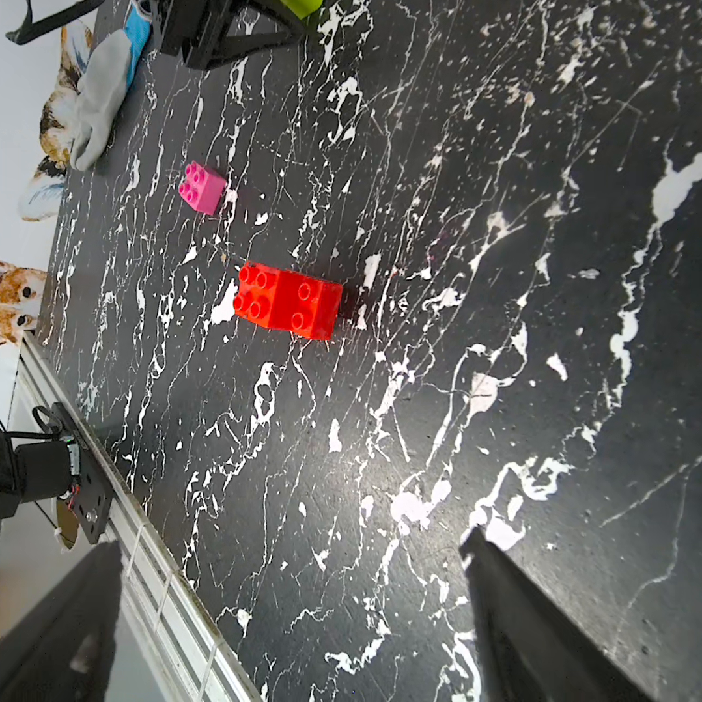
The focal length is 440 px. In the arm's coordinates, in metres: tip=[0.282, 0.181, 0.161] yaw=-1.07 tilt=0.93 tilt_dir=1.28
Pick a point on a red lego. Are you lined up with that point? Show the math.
Red lego: pixel (289, 301)
Going straight down, the gripper lands at: (521, 473)
Error right in the image ≈ -0.105 m
Error up in the image ≈ 0.080 m
Image right, in the arm's axes = (cos(yaw), sin(yaw)) = (cos(-1.07), sin(-1.07)) = (0.480, -0.877)
Image up, in the arm's axes = (-sin(yaw), cos(yaw)) = (0.877, 0.480)
Move = error right · image right + error up · image up = -0.105 · (0.480, -0.877) + 0.080 · (0.877, 0.480) = (0.020, 0.130) m
Goal = tip + move = (0.282, 0.181) + (0.020, 0.130) = (0.302, 0.311) m
Length of the move = √(0.020² + 0.130²) = 0.132 m
Lined up (within 0.02 m)? 0.132 ≥ 0.02, so no
